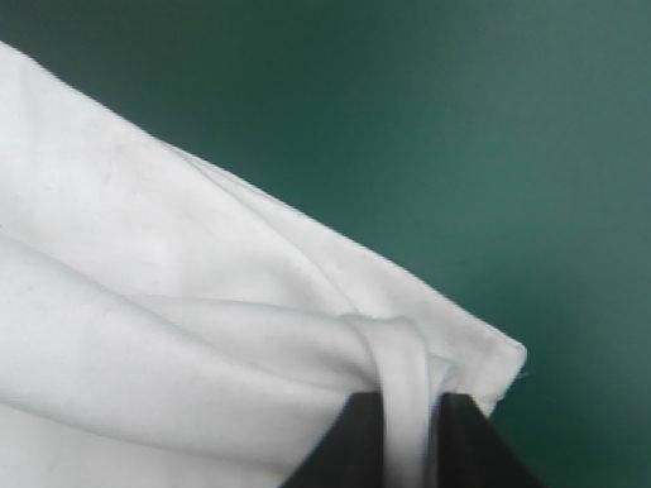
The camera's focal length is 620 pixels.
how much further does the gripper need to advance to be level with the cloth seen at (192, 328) 0.041m
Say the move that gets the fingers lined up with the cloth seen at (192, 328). Left: 0.055m and up: 0.004m
